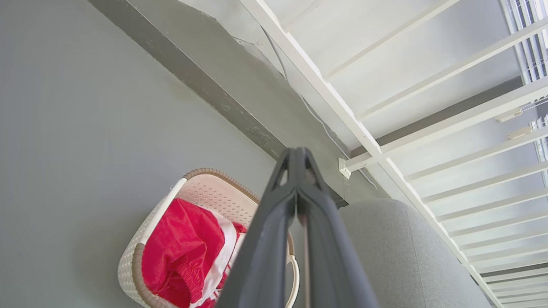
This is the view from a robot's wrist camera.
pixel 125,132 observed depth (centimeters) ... 49
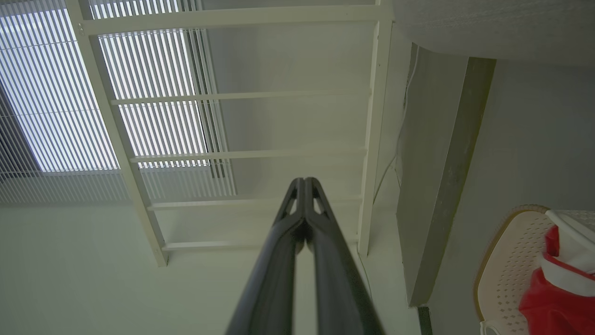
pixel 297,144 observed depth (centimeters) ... 102
